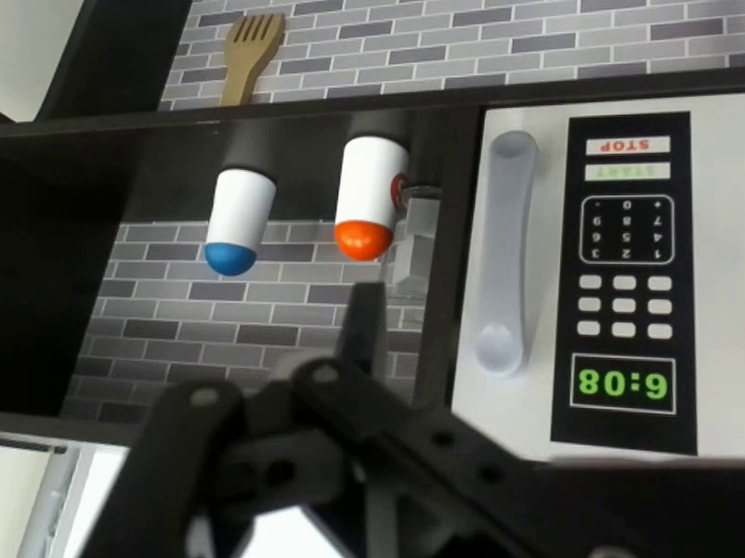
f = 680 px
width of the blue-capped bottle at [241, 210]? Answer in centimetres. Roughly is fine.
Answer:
3 centimetres
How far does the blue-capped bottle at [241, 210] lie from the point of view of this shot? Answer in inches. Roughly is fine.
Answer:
15 inches
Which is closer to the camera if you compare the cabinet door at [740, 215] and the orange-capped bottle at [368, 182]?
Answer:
The cabinet door
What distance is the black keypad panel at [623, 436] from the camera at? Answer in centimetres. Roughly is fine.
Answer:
23 centimetres
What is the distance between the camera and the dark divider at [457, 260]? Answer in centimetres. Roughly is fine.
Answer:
27 centimetres
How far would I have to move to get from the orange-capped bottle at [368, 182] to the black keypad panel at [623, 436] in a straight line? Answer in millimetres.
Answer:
164 millimetres
